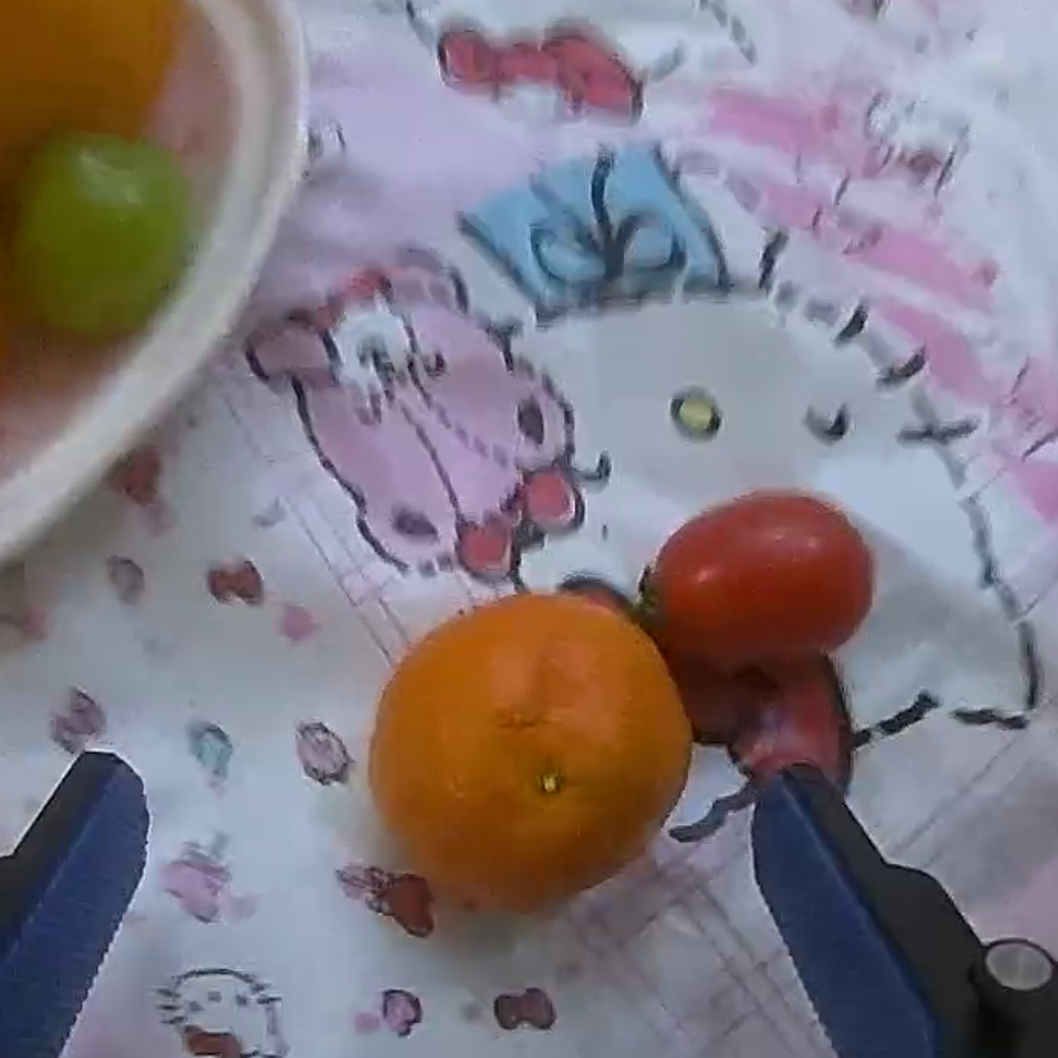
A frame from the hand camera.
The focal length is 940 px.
If the robot shifts sideways to the camera's right, does it go away from or toward the small red tomato at pixel x=759, y=581? toward
After mirroring the image left-to-right, would the small orange mandarin at pixel x=529, y=733 sit to the left or right of the small red tomato at pixel x=759, y=581? right
